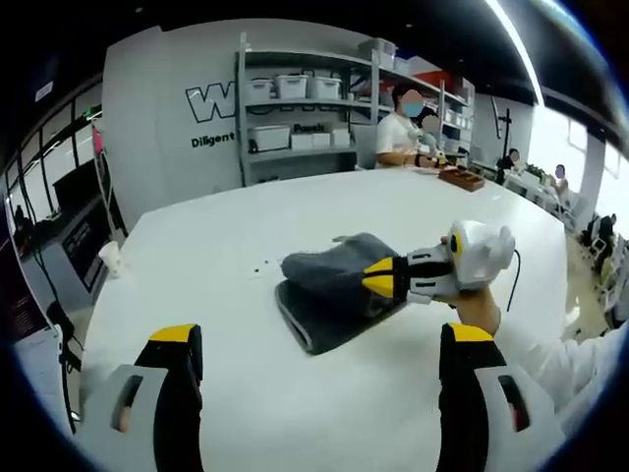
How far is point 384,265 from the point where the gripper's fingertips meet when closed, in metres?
0.178

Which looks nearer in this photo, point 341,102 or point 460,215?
point 460,215

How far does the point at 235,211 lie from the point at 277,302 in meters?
0.451

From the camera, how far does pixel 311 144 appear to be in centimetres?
217.9

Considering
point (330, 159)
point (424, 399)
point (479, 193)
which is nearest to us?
point (424, 399)

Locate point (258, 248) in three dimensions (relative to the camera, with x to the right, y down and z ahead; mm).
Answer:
(-150, 31, 509)

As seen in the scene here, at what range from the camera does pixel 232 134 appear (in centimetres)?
211.4

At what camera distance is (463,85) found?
2797mm

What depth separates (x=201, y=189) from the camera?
2243mm

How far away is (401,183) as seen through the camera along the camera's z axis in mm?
987

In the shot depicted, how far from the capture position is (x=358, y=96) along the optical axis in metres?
2.508

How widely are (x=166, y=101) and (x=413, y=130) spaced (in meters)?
2.535

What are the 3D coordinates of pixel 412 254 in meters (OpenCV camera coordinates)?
(0.132, 0.026, 0.272)

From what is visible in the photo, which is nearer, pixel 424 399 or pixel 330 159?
pixel 424 399

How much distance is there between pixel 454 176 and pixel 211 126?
243.9 cm

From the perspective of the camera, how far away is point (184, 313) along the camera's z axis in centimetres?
32.0

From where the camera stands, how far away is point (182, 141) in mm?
1845

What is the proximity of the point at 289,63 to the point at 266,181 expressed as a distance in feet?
5.136

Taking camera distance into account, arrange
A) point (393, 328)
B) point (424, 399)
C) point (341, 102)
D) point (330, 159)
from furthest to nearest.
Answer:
point (330, 159) → point (341, 102) → point (393, 328) → point (424, 399)

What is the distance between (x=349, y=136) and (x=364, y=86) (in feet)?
3.254

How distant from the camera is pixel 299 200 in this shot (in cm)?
77.3

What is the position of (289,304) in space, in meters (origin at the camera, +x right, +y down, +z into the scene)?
(-0.051, 0.118, 0.344)

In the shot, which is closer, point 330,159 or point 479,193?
point 479,193

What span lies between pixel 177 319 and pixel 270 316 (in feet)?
0.619

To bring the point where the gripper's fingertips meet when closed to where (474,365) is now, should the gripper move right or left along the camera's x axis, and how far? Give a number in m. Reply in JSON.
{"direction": "right", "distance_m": 0.071}

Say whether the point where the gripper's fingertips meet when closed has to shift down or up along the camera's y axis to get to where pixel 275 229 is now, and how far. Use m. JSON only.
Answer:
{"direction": "up", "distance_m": 0.068}

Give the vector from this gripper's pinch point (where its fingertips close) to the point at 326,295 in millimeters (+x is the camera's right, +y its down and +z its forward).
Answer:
(15, 44, 198)
